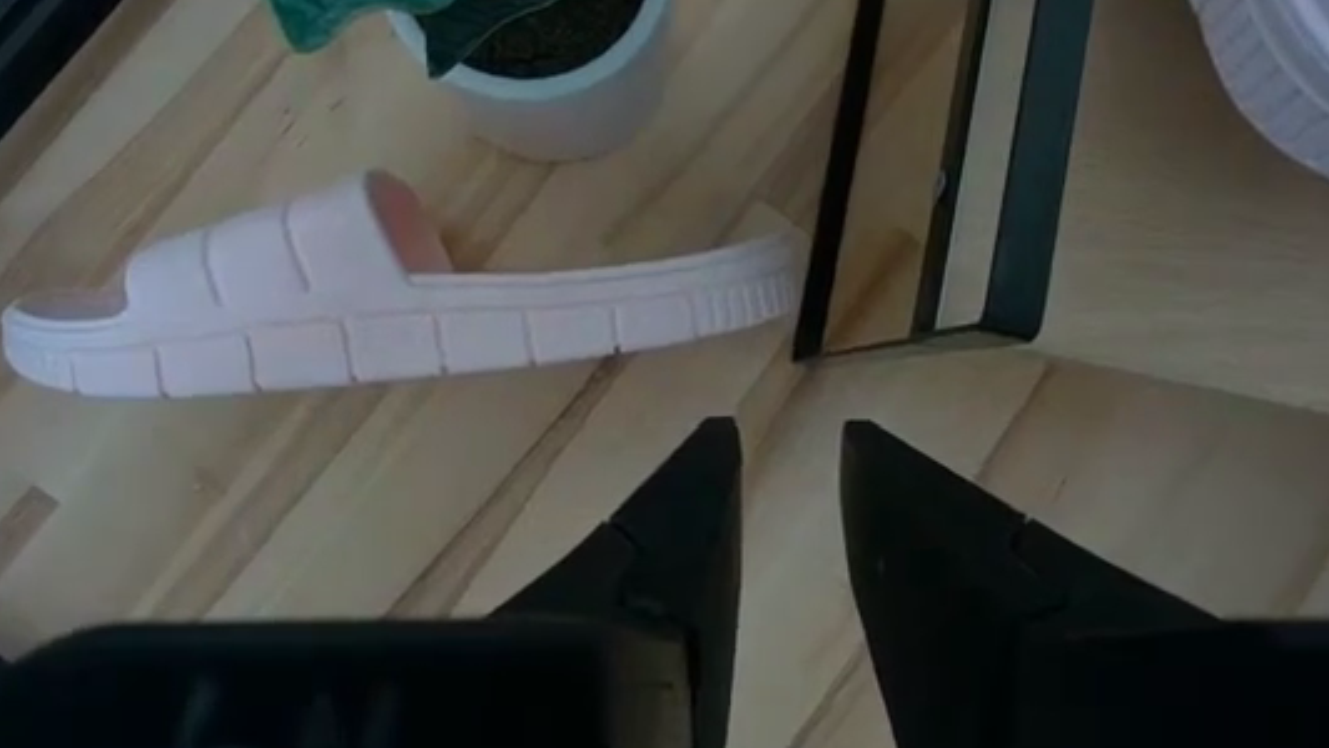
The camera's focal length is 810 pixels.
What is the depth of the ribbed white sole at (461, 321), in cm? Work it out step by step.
Actual size ≈ 23.0 cm
Edge pixels: (13, 364), (794, 290)
Size in pixels = √((794 - 13)² + (364 - 290)²) = 784 px
Depth = focal length · actual size / size in pixels = 810 · 23.0 / 784 = 23.8 cm
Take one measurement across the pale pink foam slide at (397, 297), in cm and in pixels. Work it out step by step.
Actual size ≈ 6.2 cm
Edge pixels: (385, 176), (405, 377)
Size in pixels = √((405 - 385)² + (377 - 176)²) = 202 px
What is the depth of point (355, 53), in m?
0.325
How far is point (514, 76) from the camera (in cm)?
25.6
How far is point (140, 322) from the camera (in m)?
0.217
